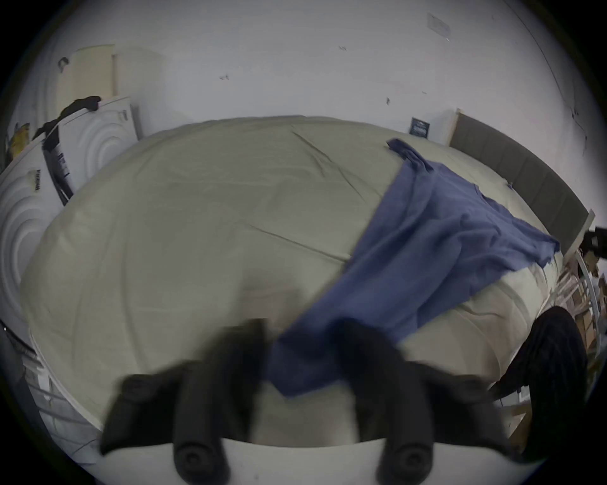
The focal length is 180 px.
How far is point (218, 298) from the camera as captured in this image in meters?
0.118

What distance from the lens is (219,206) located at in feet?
0.630

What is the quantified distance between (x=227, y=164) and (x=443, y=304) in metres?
0.351

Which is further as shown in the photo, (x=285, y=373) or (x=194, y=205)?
(x=194, y=205)

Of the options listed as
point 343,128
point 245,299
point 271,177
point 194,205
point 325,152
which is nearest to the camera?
point 245,299

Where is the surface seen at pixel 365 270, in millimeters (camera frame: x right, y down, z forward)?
(49, 22, 135)

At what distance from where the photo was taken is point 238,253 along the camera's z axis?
0.485ft

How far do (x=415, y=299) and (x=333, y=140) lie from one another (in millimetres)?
428

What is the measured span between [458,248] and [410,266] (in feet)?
0.223

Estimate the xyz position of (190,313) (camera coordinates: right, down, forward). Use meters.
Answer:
(-0.082, 0.050, 0.107)

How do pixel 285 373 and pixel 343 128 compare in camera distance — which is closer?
pixel 285 373

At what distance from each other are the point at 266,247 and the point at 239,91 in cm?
106.6

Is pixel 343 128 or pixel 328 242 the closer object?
pixel 328 242

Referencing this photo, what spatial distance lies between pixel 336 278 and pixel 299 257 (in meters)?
0.035

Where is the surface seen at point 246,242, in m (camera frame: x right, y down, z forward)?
(-0.052, 0.000, 0.157)

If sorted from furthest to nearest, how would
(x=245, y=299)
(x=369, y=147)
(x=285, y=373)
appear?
(x=369, y=147), (x=245, y=299), (x=285, y=373)

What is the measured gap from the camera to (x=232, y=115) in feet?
2.643

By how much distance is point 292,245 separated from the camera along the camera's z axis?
0.159 metres

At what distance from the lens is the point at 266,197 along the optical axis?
20.7cm

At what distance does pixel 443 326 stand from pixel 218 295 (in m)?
0.183

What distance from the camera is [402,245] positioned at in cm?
16.2

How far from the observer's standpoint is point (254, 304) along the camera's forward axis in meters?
0.118

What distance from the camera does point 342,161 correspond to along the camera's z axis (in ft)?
1.003
